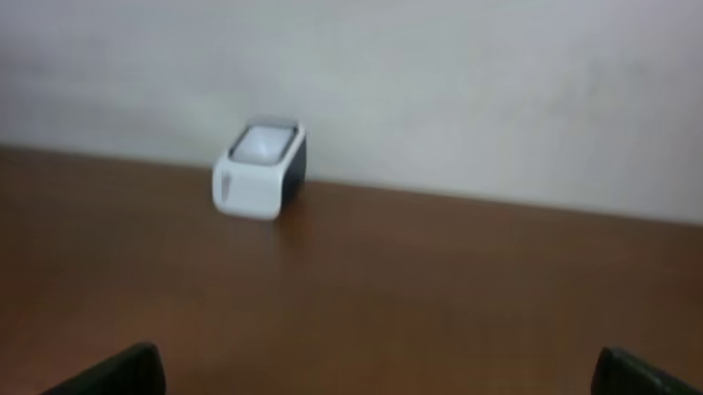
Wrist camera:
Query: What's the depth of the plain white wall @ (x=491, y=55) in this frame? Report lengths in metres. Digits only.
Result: 0.544
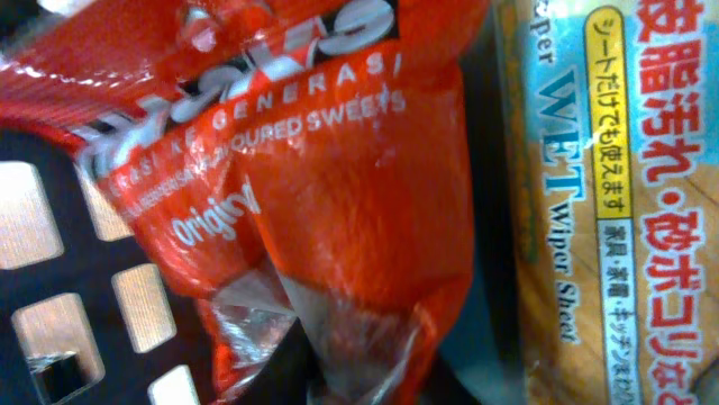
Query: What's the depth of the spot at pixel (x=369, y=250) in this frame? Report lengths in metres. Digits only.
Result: 0.073
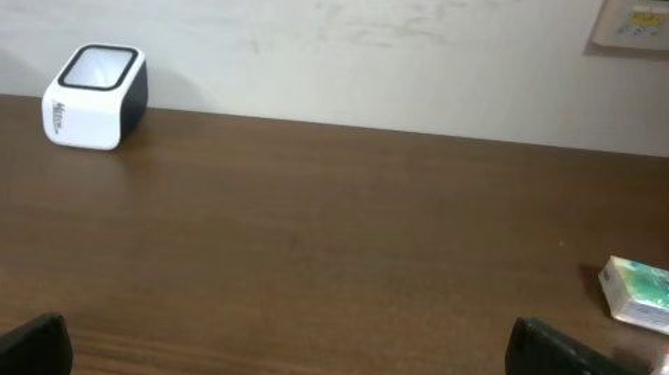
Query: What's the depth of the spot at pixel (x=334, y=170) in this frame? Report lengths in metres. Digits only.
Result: 0.516
